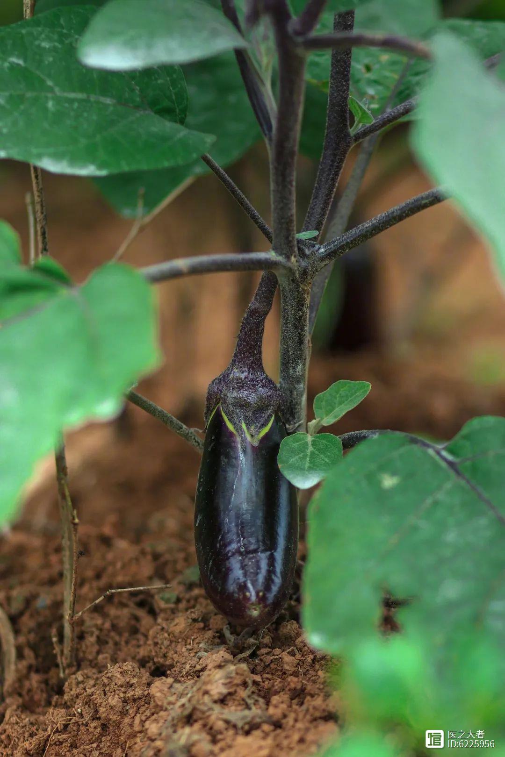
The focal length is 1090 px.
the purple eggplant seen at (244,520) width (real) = 65mm
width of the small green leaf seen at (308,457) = 33mm
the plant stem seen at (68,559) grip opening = 8mm
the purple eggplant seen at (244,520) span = 148mm
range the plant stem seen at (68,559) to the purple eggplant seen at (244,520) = 154mm
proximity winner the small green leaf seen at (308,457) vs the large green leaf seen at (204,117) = The small green leaf
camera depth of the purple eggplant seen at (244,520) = 686mm
